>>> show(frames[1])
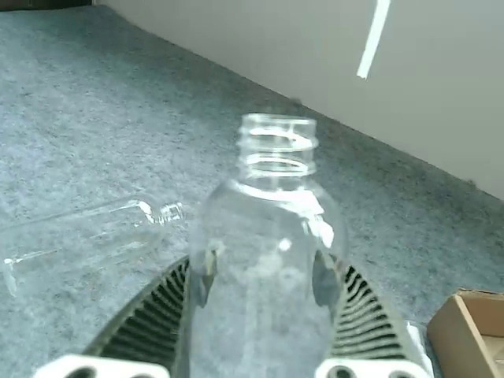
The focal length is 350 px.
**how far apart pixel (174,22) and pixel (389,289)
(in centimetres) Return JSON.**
{"estimate_cm": 52.3}

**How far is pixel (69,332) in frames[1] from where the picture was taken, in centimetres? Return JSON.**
{"estimate_cm": 20.4}

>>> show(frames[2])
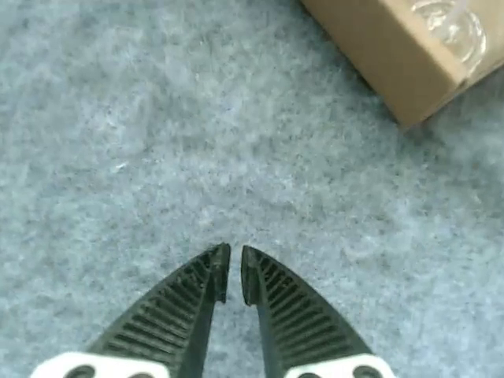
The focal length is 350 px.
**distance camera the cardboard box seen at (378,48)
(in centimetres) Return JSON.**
{"estimate_cm": 12.1}

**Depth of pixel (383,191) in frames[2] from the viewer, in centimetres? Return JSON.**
{"estimate_cm": 13.9}

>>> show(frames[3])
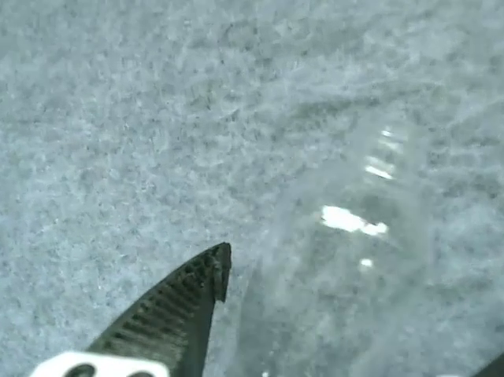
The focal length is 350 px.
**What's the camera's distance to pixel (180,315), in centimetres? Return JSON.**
{"estimate_cm": 9.4}

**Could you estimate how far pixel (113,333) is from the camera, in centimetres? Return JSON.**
{"estimate_cm": 8.6}

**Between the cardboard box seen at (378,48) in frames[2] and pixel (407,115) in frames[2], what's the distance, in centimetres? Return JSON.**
{"estimate_cm": 2.7}

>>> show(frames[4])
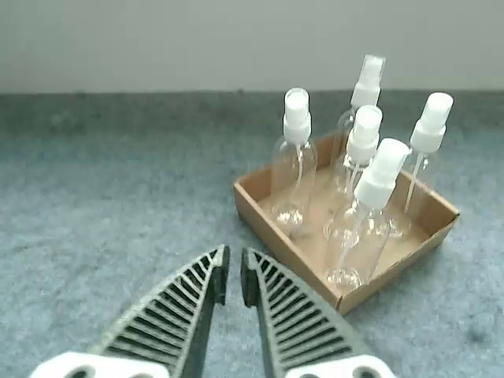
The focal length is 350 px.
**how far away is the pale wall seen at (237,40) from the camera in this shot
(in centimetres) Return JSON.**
{"estimate_cm": 50.6}

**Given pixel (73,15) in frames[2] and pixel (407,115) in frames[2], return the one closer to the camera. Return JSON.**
{"estimate": "pixel (407,115) in frames[2]"}

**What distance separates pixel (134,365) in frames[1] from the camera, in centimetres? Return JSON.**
{"estimate_cm": 7.3}

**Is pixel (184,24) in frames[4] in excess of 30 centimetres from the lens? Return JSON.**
{"estimate": true}

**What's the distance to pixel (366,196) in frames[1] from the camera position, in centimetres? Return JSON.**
{"estimate_cm": 37.5}

